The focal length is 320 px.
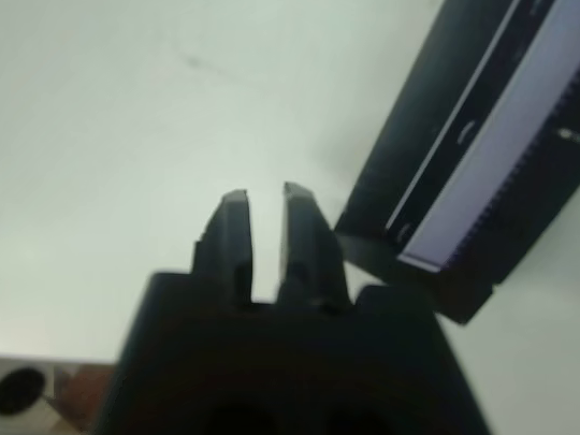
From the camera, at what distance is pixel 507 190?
0.107 meters

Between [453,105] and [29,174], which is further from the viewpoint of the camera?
[29,174]

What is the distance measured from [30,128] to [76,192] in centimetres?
6.5

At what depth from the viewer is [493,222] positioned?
11.1 cm

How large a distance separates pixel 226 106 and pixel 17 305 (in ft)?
1.147

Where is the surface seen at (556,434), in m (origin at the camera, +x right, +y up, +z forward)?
(0.109, -0.089, 0.132)

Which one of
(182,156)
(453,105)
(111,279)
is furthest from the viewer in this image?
(111,279)

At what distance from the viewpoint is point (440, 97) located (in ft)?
0.348

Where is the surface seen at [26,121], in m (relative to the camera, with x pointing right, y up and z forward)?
(-0.204, 0.074, 0.231)

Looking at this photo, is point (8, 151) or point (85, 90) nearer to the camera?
point (85, 90)

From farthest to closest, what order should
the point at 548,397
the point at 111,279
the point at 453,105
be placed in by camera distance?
the point at 111,279 → the point at 548,397 → the point at 453,105

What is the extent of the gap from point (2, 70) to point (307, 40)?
9.97 inches

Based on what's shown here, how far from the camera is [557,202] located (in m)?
0.104

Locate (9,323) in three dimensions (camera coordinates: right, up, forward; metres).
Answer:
(-0.333, -0.126, 0.348)

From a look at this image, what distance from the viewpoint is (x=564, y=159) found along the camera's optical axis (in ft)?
0.325

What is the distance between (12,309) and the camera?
0.332 metres

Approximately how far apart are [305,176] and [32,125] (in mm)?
225

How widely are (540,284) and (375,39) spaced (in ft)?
0.354

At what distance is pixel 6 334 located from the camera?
1.174 ft

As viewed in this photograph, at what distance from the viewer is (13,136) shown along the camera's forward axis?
24.4cm

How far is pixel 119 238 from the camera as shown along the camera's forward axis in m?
0.219

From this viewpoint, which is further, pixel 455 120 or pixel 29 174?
pixel 29 174
